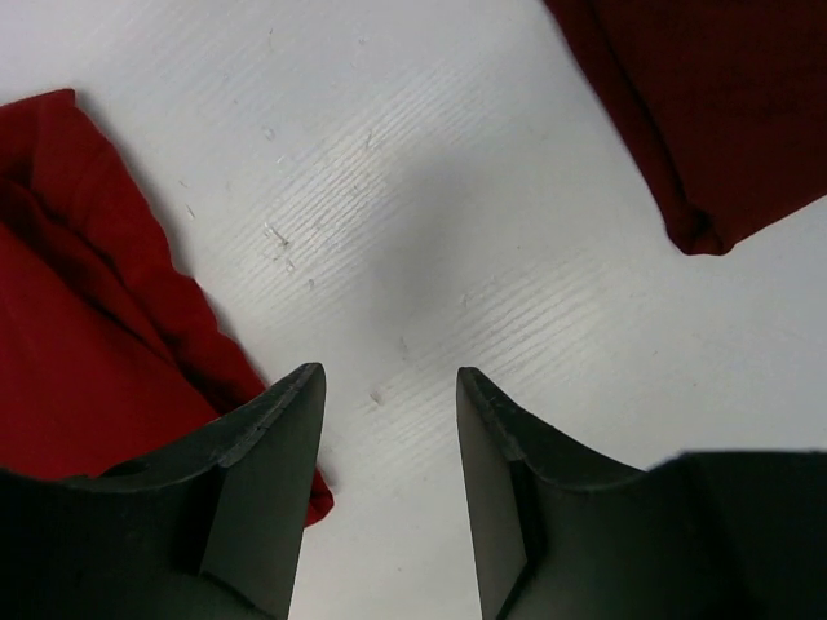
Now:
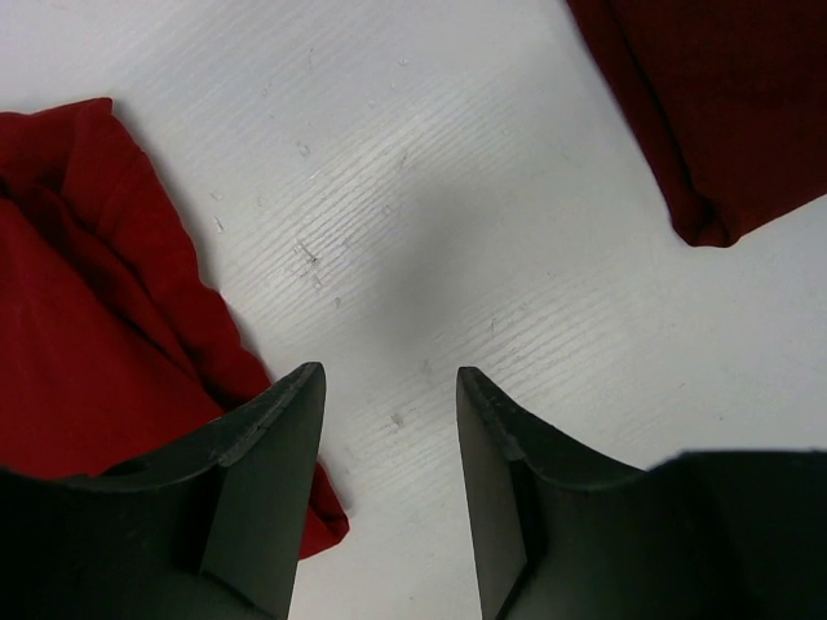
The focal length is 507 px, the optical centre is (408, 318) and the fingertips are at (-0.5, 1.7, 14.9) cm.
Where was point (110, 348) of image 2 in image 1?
[86, 337]
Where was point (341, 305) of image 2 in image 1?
[315, 287]
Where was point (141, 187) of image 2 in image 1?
[109, 178]
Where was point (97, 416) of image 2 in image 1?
[78, 405]
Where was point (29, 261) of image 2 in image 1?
[0, 256]
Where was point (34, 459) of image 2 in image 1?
[21, 449]
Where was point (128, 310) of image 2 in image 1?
[103, 300]
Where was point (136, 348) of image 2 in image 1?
[112, 336]
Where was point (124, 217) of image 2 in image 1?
[94, 208]
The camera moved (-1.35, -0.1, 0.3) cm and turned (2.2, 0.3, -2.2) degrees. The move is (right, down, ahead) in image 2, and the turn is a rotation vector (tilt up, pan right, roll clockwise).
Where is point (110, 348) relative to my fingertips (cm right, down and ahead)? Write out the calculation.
Match in image 1: (86, 337)
Lens distortion: small
Without the rotation = (86, 337) rotated by (-2.2, -0.3, 2.2) degrees = (81, 344)
Disparity in x = 81 - 110 = -29 px
Pixels from centre = 81 - 408 = -327 px
Depth = (focal length * move right - pixels from centre * move ahead) / disparity = (507 * (-1.35) - (-327) * 0.3) / (-29) = (-684.45 - (-98.1)) / (-29) = -586.35 / (-29) = 20.2 cm
Right of the camera = (x - centre x) * depth / focal length = (110 - 408) * 20.2 / 507 = -11.9 cm
Down from the camera = (y - centre y) * depth / focal length = (348 - 318) * 20.2 / 507 = 1.2 cm
Offset = (right, down, depth) - fingertips = (-11.9, 1.2, 20.2) - (-0.5, 1.7, 14.9) = (-11.4, -0.5, 5.3) cm
Between the fingers? no
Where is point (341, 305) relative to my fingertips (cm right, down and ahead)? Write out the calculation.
Match in image 1: (315, 287)
Lens distortion: small
Without the rotation = (315, 287) rotated by (-2.2, -0.3, 2.2) degrees = (313, 303)
Disparity in x = 313 - 341 = -28 px
Pixels from centre = 313 - 408 = -95 px
Depth = (focal length * move right - pixels from centre * move ahead) / disparity = (507 * (-1.35) - (-95) * 0.3) / (-28) = (-684.45 - (-28.5)) / (-28) = -655.95 / (-28) = 23.4 cm
Right of the camera = (x - centre x) * depth / focal length = (341 - 408) * 23.4 / 507 = -3.1 cm
Down from the camera = (y - centre y) * depth / focal length = (305 - 318) * 23.4 / 507 = -0.6 cm
Offset = (right, down, depth) - fingertips = (-3.1, -0.6, 23.4) - (-0.5, 1.7, 14.9) = (-2.6, -2.3, 8.5) cm
Between the fingers? no
